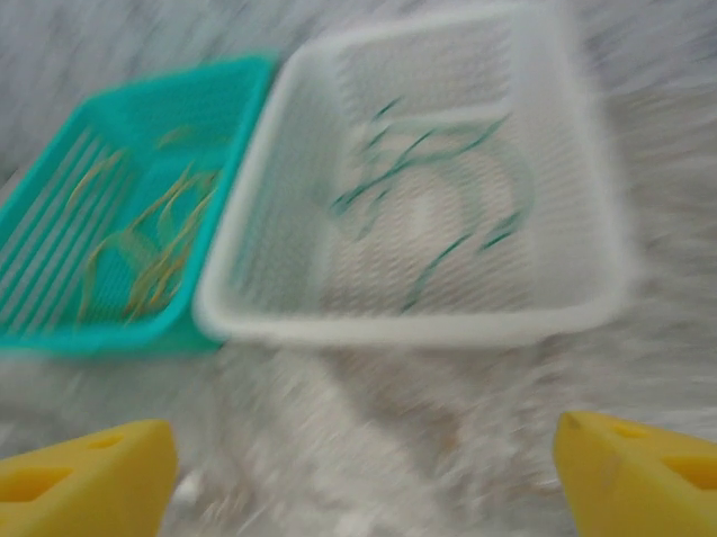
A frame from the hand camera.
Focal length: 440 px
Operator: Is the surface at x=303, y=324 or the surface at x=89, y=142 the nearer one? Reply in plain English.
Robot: In this photo, of the surface at x=303, y=324 and the surface at x=89, y=142, the one closer to the camera is the surface at x=303, y=324.
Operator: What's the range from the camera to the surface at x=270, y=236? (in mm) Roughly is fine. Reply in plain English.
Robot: The z-distance from the camera to the surface at x=270, y=236 is 364mm.
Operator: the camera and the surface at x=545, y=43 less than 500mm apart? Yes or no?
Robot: Yes.
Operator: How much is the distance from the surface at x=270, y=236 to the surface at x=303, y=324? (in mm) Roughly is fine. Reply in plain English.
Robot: The distance from the surface at x=270, y=236 to the surface at x=303, y=324 is 126mm.
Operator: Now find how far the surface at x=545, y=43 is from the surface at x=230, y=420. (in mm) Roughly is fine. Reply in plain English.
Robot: The segment joining the surface at x=230, y=420 and the surface at x=545, y=43 has a length of 414mm.
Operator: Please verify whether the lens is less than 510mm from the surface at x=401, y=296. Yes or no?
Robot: Yes.
